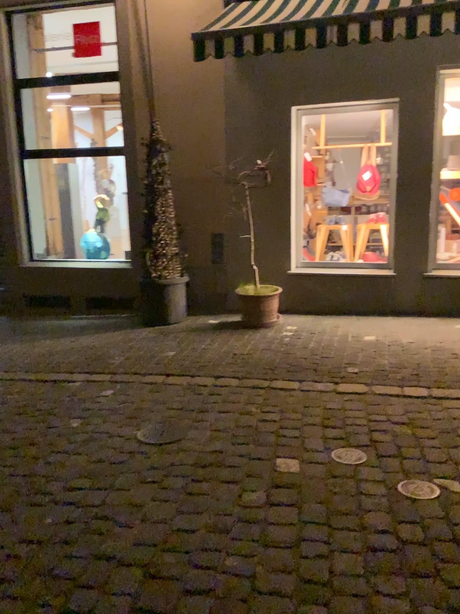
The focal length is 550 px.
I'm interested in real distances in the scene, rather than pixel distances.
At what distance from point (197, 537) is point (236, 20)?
396 centimetres

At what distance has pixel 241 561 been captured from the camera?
2147mm

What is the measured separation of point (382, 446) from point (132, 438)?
1457 mm

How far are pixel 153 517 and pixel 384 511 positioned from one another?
103cm

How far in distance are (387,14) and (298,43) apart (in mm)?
694

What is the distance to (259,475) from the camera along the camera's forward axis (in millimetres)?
2831

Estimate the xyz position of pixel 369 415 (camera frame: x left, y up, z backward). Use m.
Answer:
(-0.89, -0.69, -3.56)

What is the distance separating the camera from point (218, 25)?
454 centimetres

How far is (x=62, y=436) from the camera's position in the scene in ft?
11.2

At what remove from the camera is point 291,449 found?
3121 mm

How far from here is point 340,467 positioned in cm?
290

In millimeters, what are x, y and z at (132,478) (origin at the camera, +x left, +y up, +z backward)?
(501, -877, -2842)

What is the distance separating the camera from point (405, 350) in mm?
4694

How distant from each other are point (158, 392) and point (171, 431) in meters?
0.75

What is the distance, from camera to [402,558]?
7.05 feet

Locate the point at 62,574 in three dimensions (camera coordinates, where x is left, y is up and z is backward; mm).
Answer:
(636, -1011, -2103)

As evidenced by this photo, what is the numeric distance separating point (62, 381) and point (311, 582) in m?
3.01

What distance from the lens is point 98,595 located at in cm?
199
